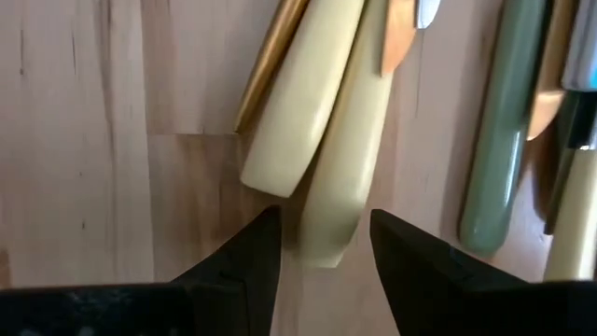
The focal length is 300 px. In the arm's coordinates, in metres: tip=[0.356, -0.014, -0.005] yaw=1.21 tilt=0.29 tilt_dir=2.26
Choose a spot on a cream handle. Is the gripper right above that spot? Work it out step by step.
Cream handle: at (340, 177)
Where the gripper would land: (333, 218)
Offset right in the picture ≈ -0.001 m
Offset up in the picture ≈ 0.017 m
Picture right, in the arm's axes = (cos(yaw), sin(yaw)) = (cos(1.21), sin(1.21)) = (0.353, 0.936)
Picture up, in the arm's axes = (-sin(yaw), cos(yaw)) = (-0.936, 0.353)
Move = offset right × picture right + offset up × picture up = -0.001 × (0.353, 0.936) + 0.017 × (-0.936, 0.353) = (-0.016, 0.005) m
Target = tip + move = (0.356, -0.014) + (-0.016, 0.005) = (0.340, -0.009) m
Length of the move = √((-0.016)² + 0.005²) = 0.017 m
Lined up (within 0.02 m)? 0.017 < 0.02, so yes
